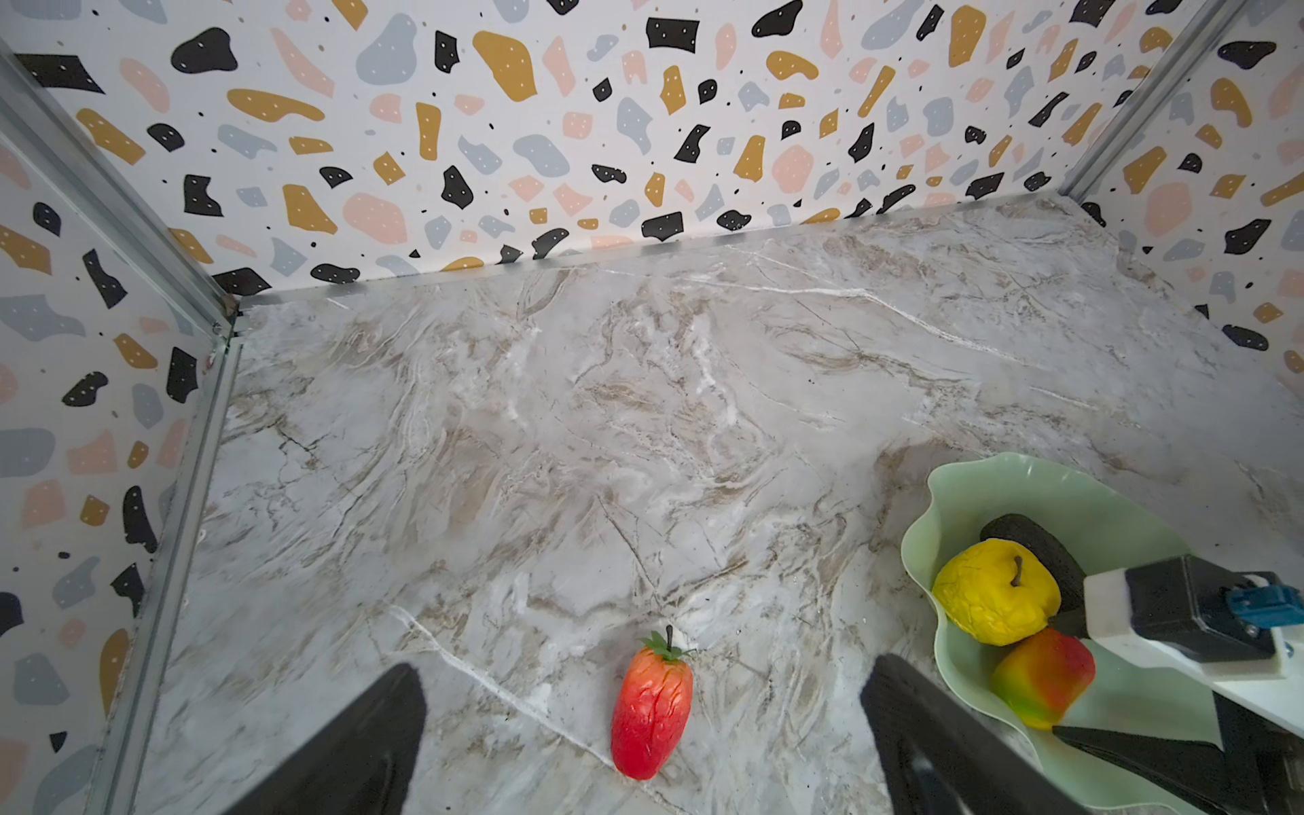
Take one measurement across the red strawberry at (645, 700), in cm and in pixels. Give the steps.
Actual size ≈ 4.5 cm
Edge pixels: (620, 692), (688, 714)
Size in the image = √((688 − 620)² + (714 − 692)²) = 71 px
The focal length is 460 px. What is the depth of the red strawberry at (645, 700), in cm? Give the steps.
Depth = focal length × actual size ÷ size in the image = 460 × 4.5 ÷ 71 = 29.2 cm
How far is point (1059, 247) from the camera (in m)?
0.62
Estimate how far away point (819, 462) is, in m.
0.43
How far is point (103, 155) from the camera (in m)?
0.39
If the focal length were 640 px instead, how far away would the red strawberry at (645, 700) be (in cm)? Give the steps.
Depth = focal length × actual size ÷ size in the image = 640 × 4.5 ÷ 71 = 40.6 cm
